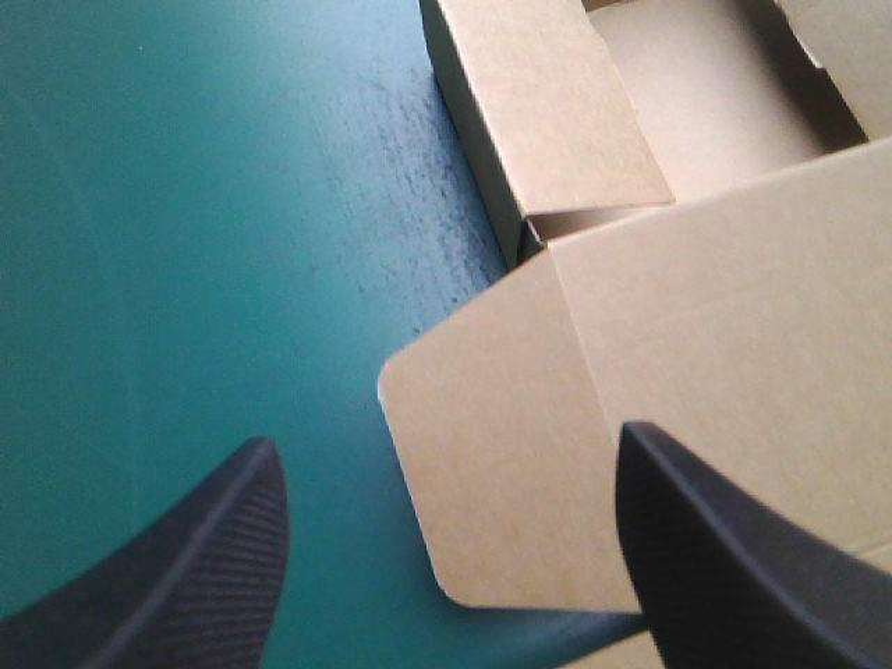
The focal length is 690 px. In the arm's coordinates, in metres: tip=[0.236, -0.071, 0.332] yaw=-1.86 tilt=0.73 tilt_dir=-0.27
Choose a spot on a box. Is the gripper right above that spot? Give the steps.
Box: pixel (698, 119)
Going straight down, the gripper lands at: (459, 538)
Error right in the picture ≈ 0.164 m
Error up in the picture ≈ 0.249 m
Picture right, in the arm's axes = (cos(yaw), sin(yaw)) = (cos(-1.86), sin(-1.86)) = (-0.285, -0.958)
Picture up, in the arm's axes = (-sin(yaw), cos(yaw)) = (0.958, -0.285)
Move = error right × picture right + error up × picture up = 0.164 × (-0.285, -0.958) + 0.249 × (0.958, -0.285) = (0.192, -0.228) m
Target = tip + move = (0.236, -0.071) + (0.192, -0.228) = (0.428, -0.299) m
Distance to move = √(0.192² + (-0.228)²) = 0.298 m
Lined up (within 0.02 m)? 0.298 ≥ 0.02, so no
